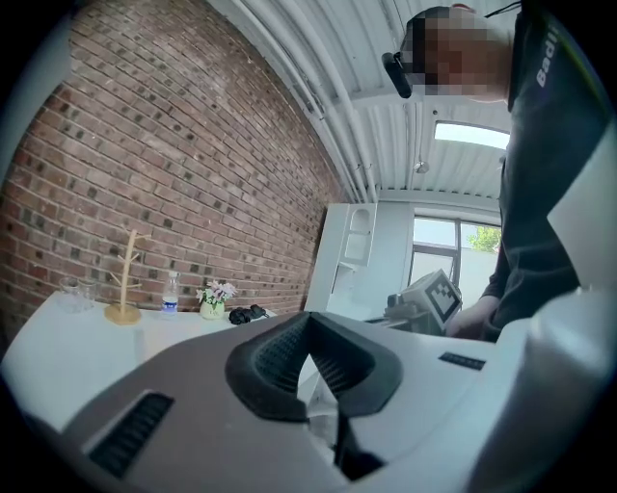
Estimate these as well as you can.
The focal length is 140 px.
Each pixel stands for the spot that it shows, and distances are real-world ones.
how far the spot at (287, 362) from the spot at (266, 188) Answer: about 103.6cm
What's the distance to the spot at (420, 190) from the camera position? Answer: about 220.8cm
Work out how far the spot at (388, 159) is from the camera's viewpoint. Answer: about 185.5cm
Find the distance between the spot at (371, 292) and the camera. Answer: about 226.9cm
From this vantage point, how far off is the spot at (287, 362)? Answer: about 7.3cm
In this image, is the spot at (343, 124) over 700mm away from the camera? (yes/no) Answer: yes
